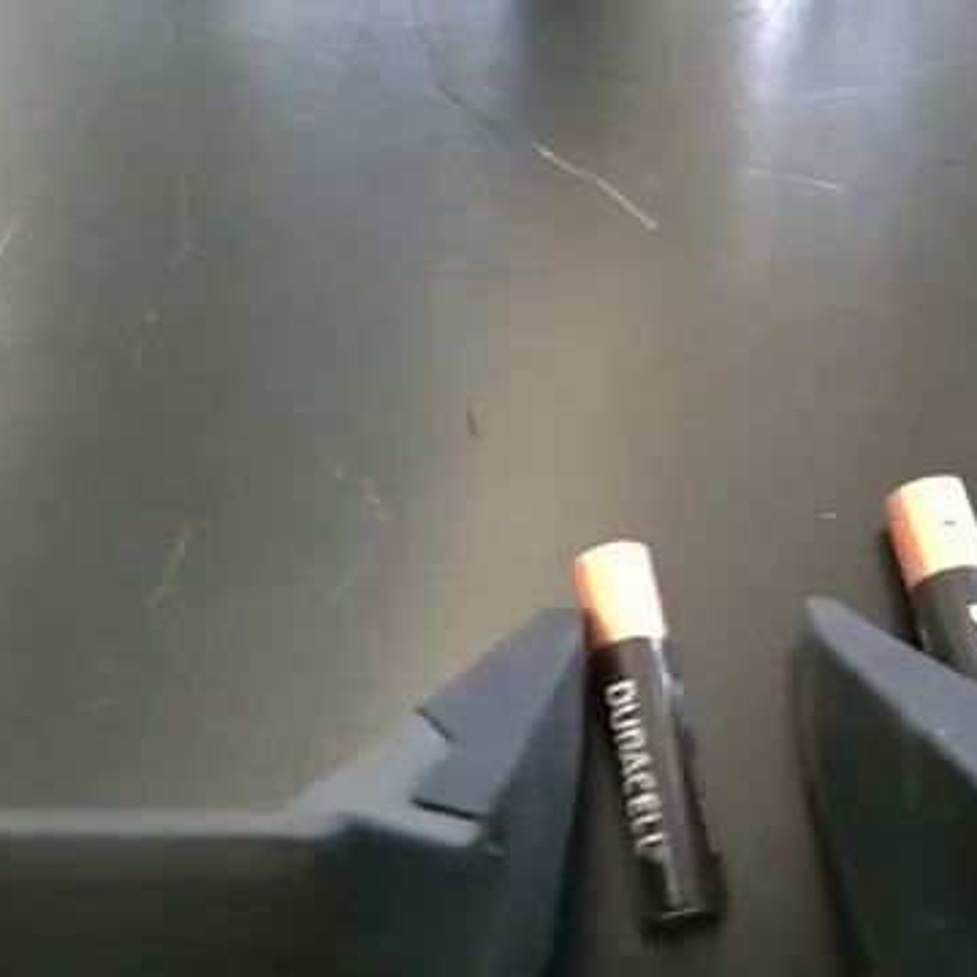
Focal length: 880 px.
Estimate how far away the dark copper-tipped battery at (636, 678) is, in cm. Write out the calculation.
True size ≈ 3.9 cm
Endpoints: (609, 542), (686, 923)
Size in the image = √((686 - 609)² + (923 - 542)²) = 389 px
Distance = focal length × true size / size in the image = 880 × 3.9 / 389 = 8.8 cm
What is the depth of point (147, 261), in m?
0.132
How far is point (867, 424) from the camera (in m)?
0.109
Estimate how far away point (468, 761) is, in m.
0.066
